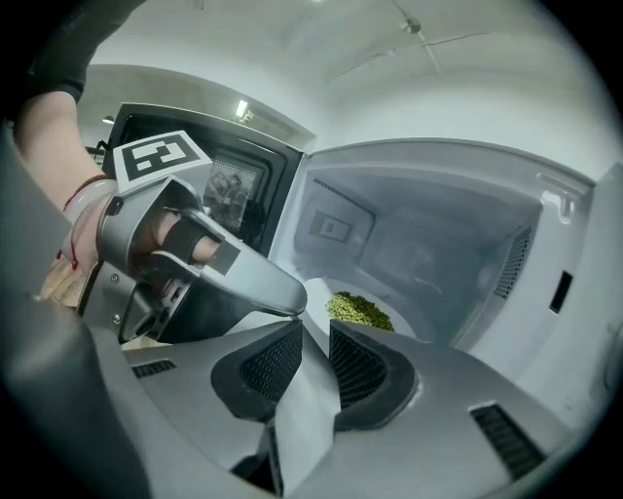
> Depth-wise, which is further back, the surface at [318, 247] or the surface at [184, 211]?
the surface at [318, 247]
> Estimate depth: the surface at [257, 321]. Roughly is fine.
approx. 185 millimeters
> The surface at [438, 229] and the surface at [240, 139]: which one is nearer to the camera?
the surface at [240, 139]
